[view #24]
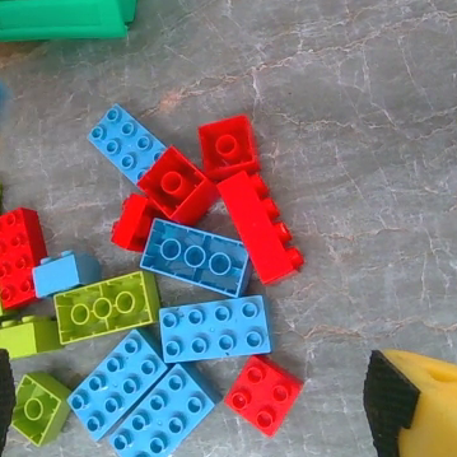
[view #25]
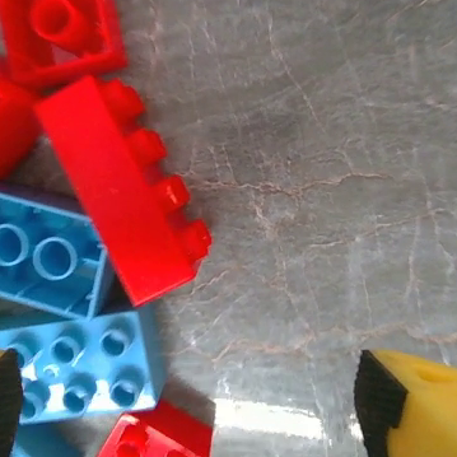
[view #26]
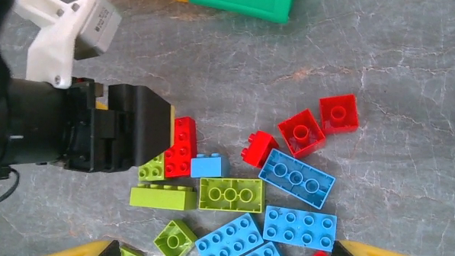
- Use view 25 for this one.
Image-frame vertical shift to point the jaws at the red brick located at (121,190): up
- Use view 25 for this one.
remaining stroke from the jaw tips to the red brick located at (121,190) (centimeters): 5.5
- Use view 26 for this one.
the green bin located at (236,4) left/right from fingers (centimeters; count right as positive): +1.3
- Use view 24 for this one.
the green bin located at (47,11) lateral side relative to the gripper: left
